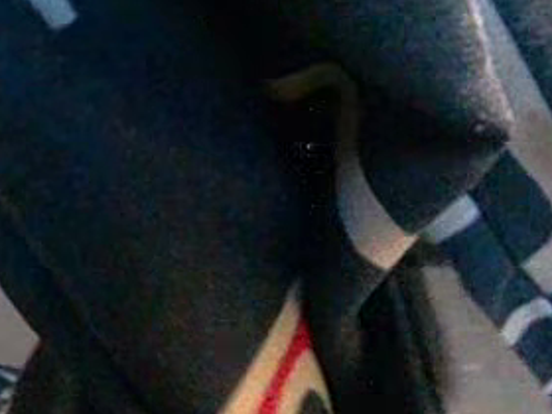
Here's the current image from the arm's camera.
Give the depth of the point at <133, 194> relative to the camera. (Unit: cm) A rough figure will do. Reply in plain English.
Answer:
6 cm from the camera.
Find the distance between the point at <535, 261> and the camera. (Unit: cm) A rough figure will do. Reply in plain English.
Answer:
Depth: 10 cm.
How far does the point at <225, 48> lie from the point of view of this shot (cm)? A rough figure will do. Reply in plain English.
Answer:
Roughly 6 cm.
How far is the point at <129, 168> from where the picture was taken (cm)? A rough figure will do. Reply in plain English.
Answer:
6 cm from the camera.
Compute the depth of the point at <48, 204> in camera coordinates. (Unit: cm) A rough figure will do. Reply in plain English.
Answer:
Its depth is about 6 cm.
What's the range from the camera to the point at <513, 204> (cm)? A rough figure will do. Reply in plain English.
Answer:
Maybe 10 cm.
What's the z-distance of the point at <324, 227> from the camera (cm)? A rough figure will do. Reply in plain English.
Answer:
It's about 7 cm away.
